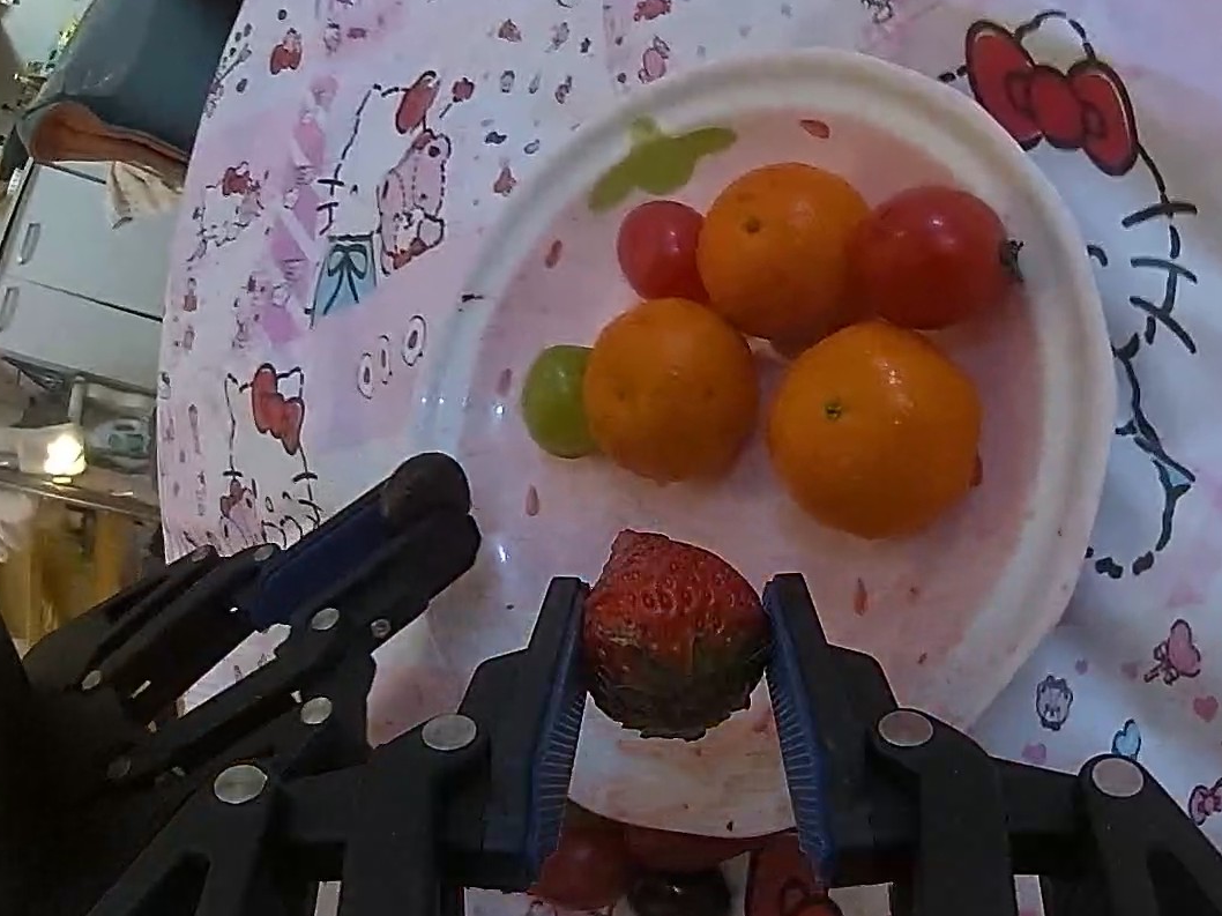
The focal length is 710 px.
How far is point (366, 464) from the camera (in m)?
0.27
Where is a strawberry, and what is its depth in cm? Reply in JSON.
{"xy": [671, 632], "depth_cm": 10.1}
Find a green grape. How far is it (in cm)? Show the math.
Position in the image: (552, 394)
Endpoints: (553, 345), (560, 457)
Size in the image = sqrt((560 - 553)**2 + (457 - 345)**2) = 112 px
Physical size ~ 3.1 cm
Distance from the camera = focal length * physical size / size in the image = 710 * 3.1 / 112 = 19.7 cm
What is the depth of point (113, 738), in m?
0.11
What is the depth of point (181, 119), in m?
0.41
